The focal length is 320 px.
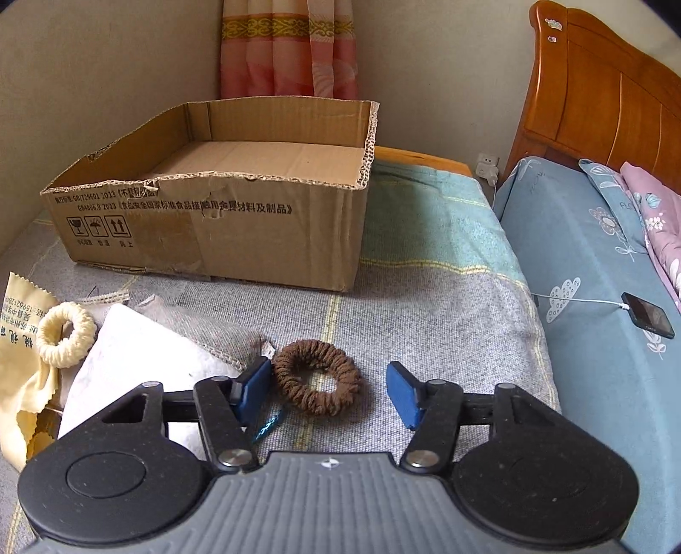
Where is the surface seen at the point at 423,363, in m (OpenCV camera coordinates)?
(0.053, 0.040, 0.172)

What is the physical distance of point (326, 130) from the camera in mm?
347

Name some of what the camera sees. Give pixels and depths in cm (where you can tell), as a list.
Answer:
- open cardboard box [256,239]: 17.6 cm
- wooden headboard [596,107]
- brown scrunchie [315,354]: 15.2 cm
- blue pillow [619,202]
- phone [647,320]

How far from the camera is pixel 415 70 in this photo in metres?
0.88

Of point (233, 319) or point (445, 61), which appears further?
point (445, 61)

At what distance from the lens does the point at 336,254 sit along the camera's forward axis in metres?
0.18

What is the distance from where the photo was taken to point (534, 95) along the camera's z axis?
2.276 feet

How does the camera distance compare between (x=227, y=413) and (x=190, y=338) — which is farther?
(x=190, y=338)

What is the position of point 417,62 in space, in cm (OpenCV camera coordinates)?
(30.2, -79.7, 85.3)

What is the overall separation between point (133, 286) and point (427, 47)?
1133 millimetres

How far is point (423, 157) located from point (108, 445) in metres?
0.43

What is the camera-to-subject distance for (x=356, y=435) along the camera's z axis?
0.14 metres

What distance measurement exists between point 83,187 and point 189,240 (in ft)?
0.30

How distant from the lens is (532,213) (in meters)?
0.73

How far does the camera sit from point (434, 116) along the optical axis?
98.5 centimetres

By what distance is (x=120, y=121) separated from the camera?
1.312 ft

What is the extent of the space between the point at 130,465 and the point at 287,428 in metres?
0.10

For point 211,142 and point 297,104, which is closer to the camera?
point 297,104
